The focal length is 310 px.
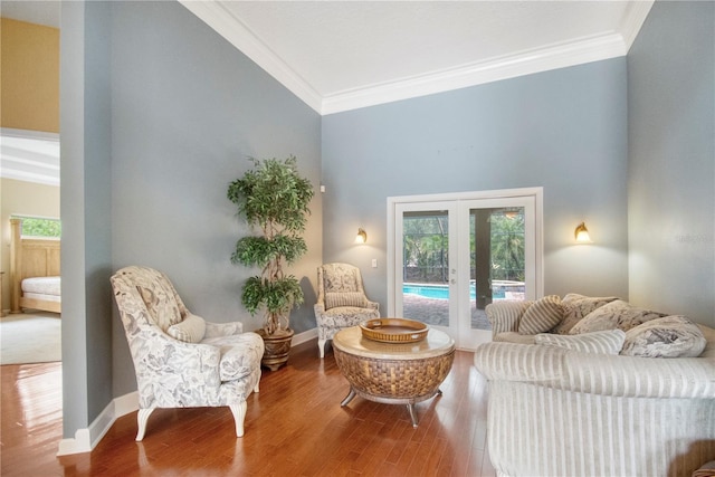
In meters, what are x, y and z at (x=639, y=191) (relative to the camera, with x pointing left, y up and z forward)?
(-2.77, 0.46, 3.04)

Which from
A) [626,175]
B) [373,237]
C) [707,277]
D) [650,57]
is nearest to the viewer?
[707,277]

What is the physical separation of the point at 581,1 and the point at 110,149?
4.34m

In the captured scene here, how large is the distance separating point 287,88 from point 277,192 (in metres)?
1.95

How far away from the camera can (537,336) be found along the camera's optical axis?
161cm

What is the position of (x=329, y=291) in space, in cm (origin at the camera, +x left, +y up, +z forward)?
(40, -74, 436)

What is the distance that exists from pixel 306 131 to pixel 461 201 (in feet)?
8.13

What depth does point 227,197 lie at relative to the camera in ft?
10.8

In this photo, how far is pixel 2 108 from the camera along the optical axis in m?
3.03

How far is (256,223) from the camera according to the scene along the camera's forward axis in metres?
3.61

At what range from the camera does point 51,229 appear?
681 centimetres

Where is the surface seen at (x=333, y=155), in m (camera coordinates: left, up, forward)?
(0.38, 1.32, 4.95)

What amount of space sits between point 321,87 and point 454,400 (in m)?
4.35

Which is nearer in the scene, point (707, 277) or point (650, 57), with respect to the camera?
point (707, 277)

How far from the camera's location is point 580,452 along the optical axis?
1394 mm

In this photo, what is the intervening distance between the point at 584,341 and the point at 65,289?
3.08 metres

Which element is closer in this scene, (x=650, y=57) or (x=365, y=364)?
(x=365, y=364)

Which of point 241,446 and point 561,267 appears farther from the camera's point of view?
point 561,267

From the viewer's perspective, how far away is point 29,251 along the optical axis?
20.8 feet

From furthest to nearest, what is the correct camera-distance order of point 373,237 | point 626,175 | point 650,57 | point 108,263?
point 373,237
point 626,175
point 650,57
point 108,263

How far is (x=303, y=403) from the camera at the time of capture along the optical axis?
263 centimetres

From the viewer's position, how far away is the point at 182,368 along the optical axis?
2037mm

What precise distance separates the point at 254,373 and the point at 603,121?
441cm
